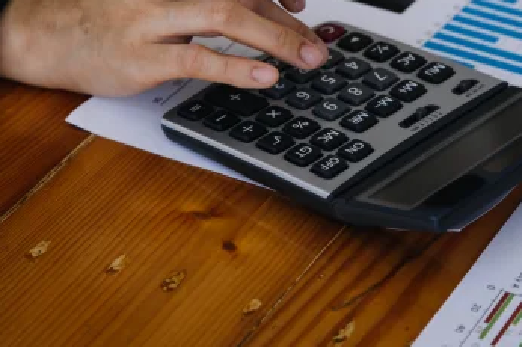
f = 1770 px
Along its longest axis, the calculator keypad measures 15.3 centimeters.
